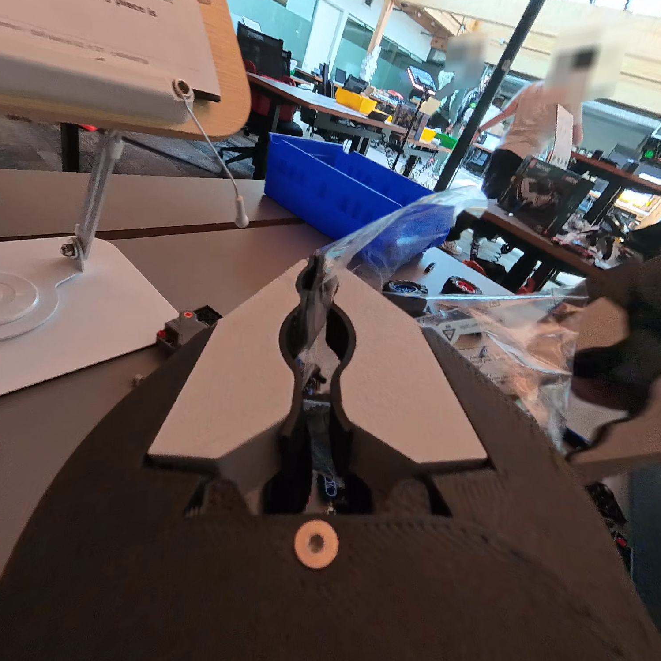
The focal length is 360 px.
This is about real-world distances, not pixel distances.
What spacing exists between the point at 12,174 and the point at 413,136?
3266 mm

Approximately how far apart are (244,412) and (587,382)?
243mm

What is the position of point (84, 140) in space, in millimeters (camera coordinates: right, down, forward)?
(-1769, -1376, 2365)

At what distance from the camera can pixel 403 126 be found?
295.3 cm

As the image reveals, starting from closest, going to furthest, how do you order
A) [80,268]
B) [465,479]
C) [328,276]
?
[465,479], [328,276], [80,268]

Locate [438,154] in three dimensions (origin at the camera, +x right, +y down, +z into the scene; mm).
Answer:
(1177, -1941, 3735)

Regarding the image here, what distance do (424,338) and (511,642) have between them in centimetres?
5.9

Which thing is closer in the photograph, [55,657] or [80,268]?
[55,657]

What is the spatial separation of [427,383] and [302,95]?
8.616 feet

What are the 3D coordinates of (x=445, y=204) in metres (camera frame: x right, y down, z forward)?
(0.049, -0.055, 0.148)

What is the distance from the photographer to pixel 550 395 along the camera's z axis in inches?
6.36

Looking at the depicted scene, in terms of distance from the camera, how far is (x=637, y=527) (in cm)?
29.9

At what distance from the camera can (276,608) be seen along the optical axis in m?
0.05

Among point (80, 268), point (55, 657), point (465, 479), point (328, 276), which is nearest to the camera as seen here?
point (55, 657)

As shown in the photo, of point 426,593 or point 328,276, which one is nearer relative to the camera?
point 426,593

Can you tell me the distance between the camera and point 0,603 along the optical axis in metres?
0.05

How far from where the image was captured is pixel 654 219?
4.04 meters

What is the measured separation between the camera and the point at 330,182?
524 millimetres

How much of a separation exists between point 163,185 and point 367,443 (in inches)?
22.05

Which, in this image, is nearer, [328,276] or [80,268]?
[328,276]

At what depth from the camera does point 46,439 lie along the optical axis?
7.86 inches

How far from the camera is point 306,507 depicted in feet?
0.74

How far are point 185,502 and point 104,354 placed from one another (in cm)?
23.3
